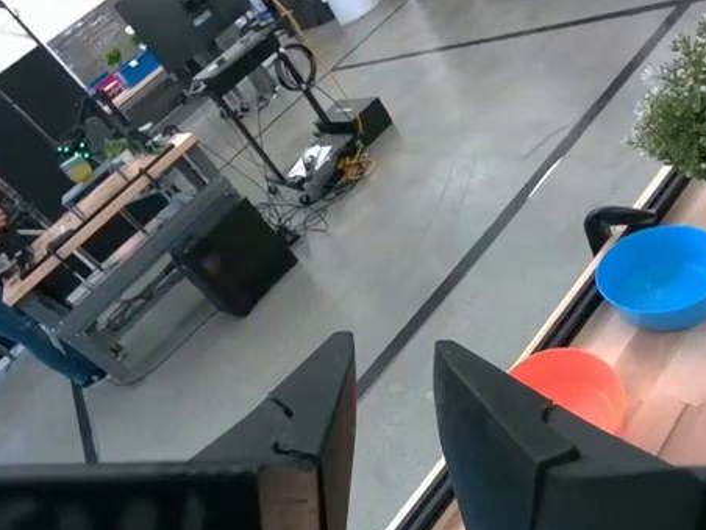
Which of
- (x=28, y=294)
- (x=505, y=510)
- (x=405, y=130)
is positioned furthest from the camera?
(x=405, y=130)

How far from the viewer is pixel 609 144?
2125 millimetres

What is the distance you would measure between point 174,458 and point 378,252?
4.317 feet

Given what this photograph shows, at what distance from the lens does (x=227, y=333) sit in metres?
2.691

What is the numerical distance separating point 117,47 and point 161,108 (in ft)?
1.862

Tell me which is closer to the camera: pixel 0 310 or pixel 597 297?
pixel 597 297

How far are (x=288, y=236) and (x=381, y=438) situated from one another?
158.1cm

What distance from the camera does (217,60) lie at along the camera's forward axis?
294.1 cm

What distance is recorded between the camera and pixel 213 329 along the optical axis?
2.816 m

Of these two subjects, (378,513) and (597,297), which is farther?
(378,513)

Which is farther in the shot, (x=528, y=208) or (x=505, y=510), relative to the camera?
(x=528, y=208)

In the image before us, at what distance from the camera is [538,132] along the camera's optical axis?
2.483 m

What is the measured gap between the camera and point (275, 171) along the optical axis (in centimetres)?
338.9

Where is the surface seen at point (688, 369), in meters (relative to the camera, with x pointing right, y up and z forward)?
(0.313, -0.098, 0.470)

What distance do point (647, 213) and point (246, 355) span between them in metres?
2.114

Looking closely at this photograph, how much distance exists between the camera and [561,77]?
2.734 meters

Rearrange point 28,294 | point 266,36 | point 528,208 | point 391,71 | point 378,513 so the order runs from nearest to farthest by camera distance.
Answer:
point 378,513
point 528,208
point 28,294
point 266,36
point 391,71

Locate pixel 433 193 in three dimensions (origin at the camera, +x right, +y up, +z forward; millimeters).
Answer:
(409, 366, 2590)

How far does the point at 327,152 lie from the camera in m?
3.264

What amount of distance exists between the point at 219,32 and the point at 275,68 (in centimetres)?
38.9

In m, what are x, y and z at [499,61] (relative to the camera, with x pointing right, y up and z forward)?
(0.947, 1.318, 3.294)

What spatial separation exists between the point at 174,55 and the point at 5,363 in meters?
3.076

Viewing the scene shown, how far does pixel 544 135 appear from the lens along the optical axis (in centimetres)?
243.6
